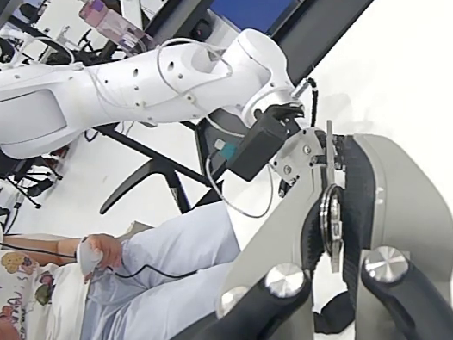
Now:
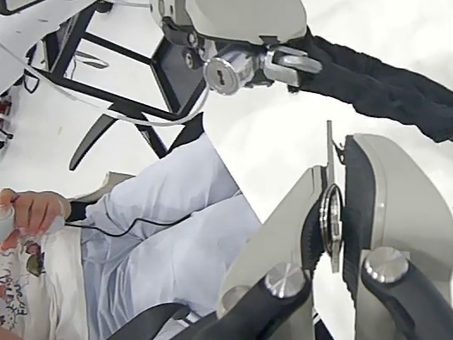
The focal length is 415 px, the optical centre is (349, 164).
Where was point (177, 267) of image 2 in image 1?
[172, 319]
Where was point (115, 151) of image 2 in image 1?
[144, 205]
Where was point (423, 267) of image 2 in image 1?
on the gripper
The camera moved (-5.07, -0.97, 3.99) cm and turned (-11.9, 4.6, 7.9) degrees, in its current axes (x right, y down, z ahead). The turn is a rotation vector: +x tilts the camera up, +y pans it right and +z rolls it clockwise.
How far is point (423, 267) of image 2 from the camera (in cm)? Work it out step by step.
Same point in image 1: it moves with the camera, so can't triangulate
Depth by eye ≈ 9.7 cm
